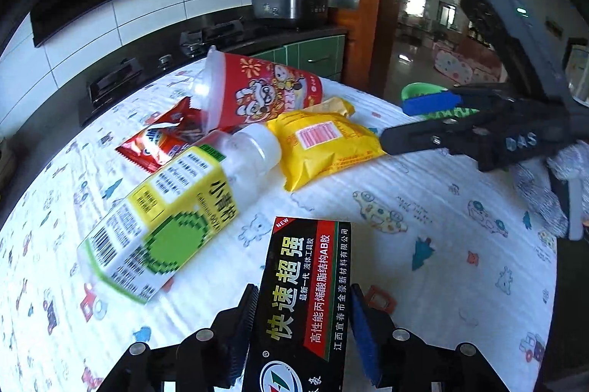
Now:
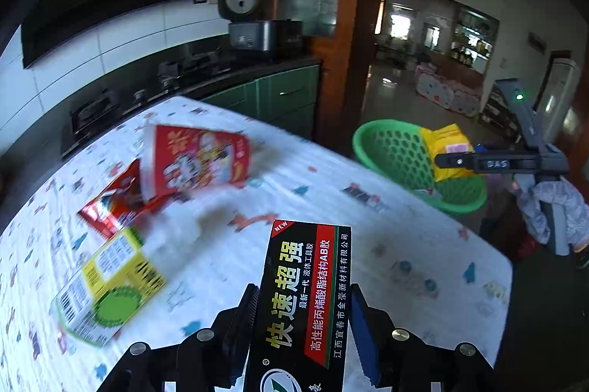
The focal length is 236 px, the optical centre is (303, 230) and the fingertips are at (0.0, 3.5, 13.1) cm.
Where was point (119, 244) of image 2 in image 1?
[187, 162]
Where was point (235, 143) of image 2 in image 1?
[307, 77]
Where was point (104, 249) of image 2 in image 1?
[163, 170]
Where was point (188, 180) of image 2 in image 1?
[259, 108]
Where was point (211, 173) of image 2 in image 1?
[284, 103]
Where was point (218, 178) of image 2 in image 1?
[290, 110]
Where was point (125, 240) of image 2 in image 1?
[195, 156]
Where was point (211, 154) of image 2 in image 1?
[286, 84]
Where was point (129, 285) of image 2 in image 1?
[198, 212]
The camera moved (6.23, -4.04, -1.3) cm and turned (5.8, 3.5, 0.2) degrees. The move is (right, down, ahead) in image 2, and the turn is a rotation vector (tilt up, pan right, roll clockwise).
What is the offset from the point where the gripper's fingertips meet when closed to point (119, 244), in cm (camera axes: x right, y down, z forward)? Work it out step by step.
In image 1: (187, 162)
Lens distortion: too large to triangulate
Depth by eye ≈ 14.2 cm
Right of the camera ≈ -14.3 cm
Down from the camera ≈ 1.1 cm
From the fingertips = (right, down, depth) − fingertips = (-14.3, 1.1, 14.2) − (0.0, 3.5, 13.1) = (-14.3, -2.4, 1.1) cm
Between the fingers? no
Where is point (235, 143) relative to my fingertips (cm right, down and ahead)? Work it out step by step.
In image 1: (307, 77)
Lens distortion: too large to triangulate
Depth by eye ≈ 22.8 cm
Right of the camera ≈ -7.1 cm
Down from the camera ≈ -9.2 cm
From the fingertips = (right, down, depth) − fingertips = (-7.1, -9.2, 22.8) − (0.0, 3.5, 13.1) = (-7.1, -12.7, 9.7) cm
Between the fingers? no
